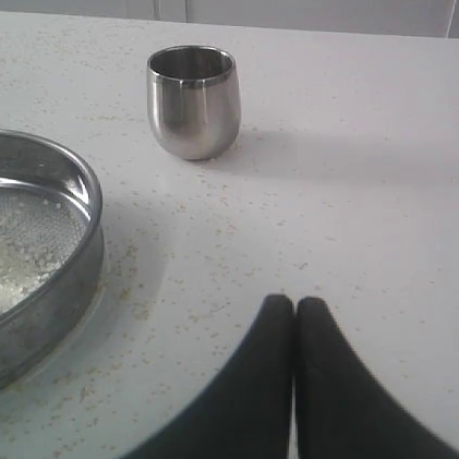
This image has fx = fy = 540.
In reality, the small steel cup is 7.1 cm wide.
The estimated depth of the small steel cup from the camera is 41.6 cm.
